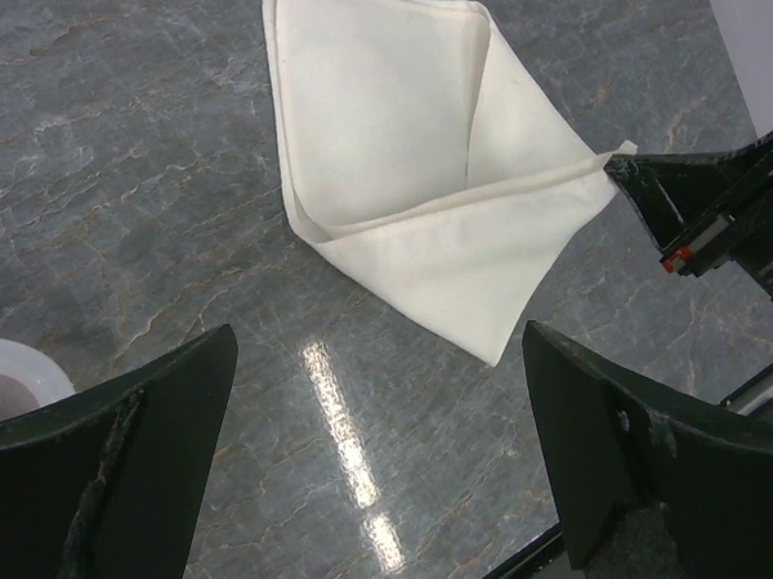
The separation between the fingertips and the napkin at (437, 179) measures 310 mm.
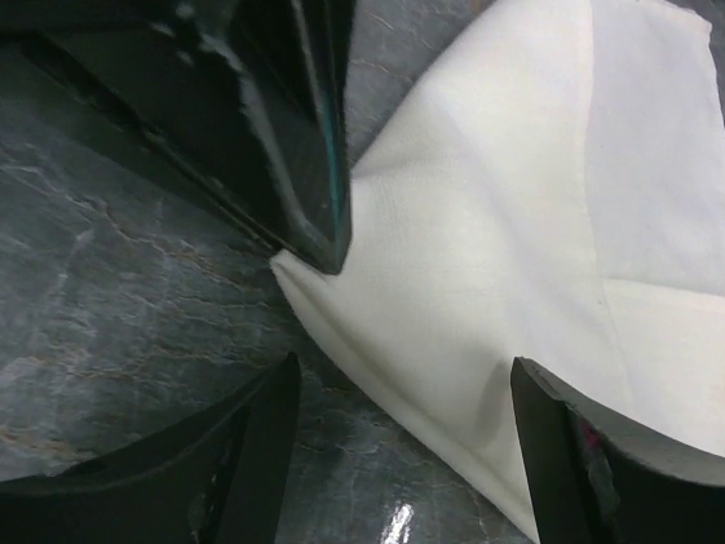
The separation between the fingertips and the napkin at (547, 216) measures 108 mm.
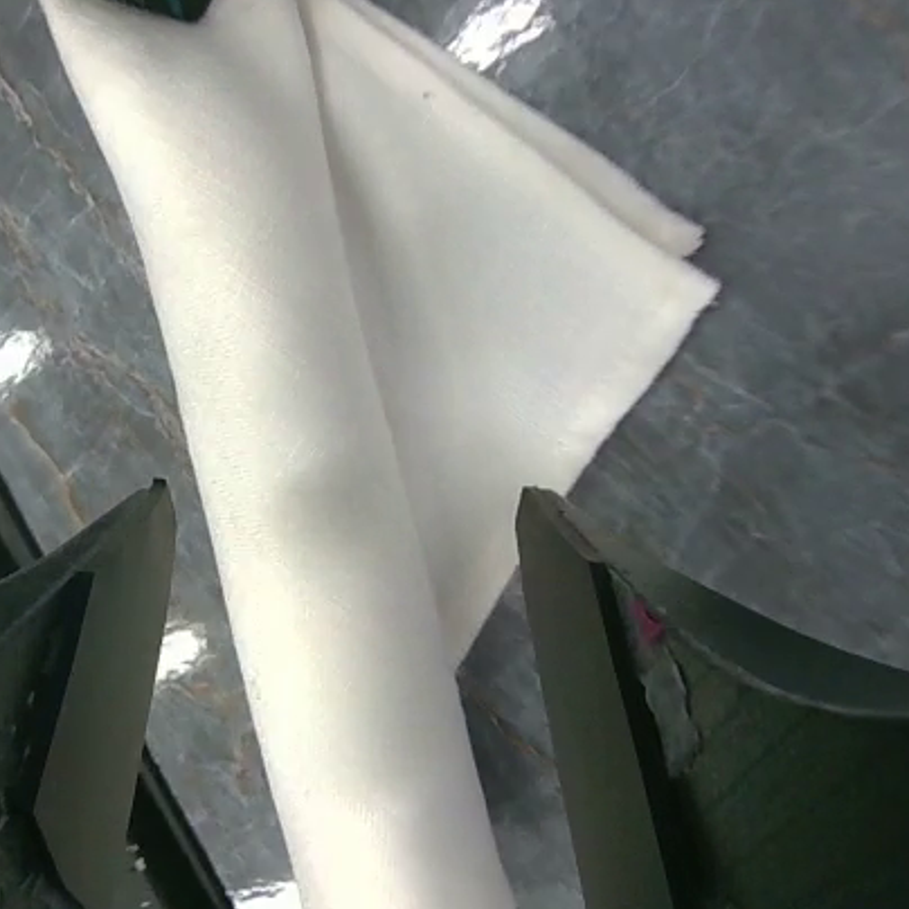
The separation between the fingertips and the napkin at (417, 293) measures 76 mm.
